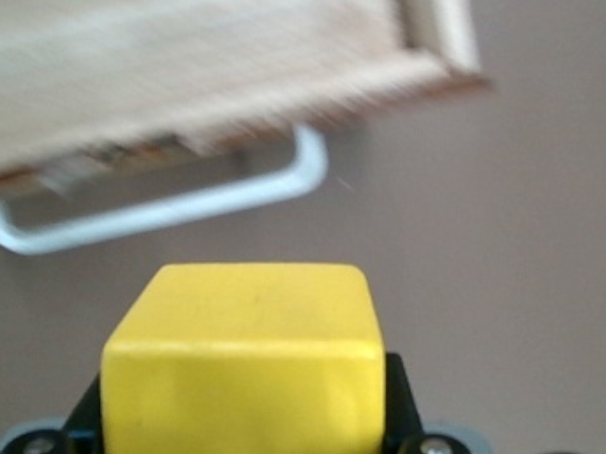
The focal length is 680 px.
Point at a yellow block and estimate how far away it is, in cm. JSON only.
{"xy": [243, 368], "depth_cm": 12.0}
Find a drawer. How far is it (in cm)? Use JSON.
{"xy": [111, 23], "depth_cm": 35.4}
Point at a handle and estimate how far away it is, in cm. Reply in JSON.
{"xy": [284, 183], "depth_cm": 34.2}
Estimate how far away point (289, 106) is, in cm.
31.4
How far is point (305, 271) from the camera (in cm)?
16.6
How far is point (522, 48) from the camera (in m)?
0.52
